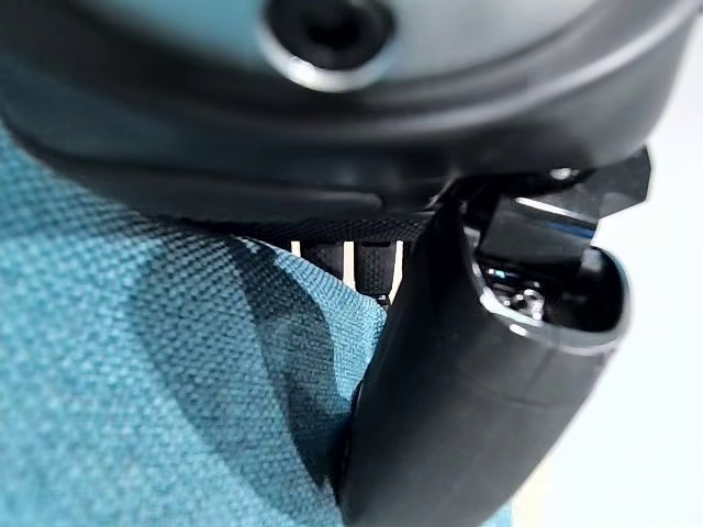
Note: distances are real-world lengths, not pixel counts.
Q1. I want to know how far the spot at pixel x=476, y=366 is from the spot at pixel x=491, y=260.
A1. About 22 millimetres

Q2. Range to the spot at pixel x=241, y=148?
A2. About 52 millimetres

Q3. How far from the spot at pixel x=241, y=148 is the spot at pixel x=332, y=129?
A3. About 15 millimetres

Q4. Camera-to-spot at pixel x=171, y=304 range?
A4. About 65 millimetres

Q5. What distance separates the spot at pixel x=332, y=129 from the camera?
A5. About 50 millimetres

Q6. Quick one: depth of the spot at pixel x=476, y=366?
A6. About 61 millimetres

